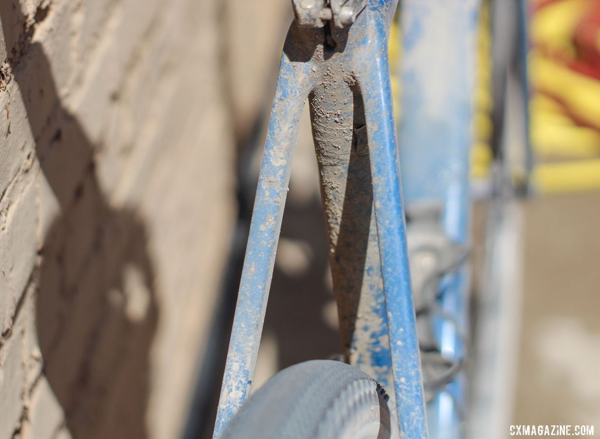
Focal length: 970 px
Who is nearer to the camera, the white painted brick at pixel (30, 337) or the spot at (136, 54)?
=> The white painted brick at pixel (30, 337).
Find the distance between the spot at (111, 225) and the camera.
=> Around 62.0cm.
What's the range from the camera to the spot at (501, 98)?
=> Around 78.2cm.
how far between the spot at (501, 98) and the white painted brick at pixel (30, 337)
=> Around 43.4cm.
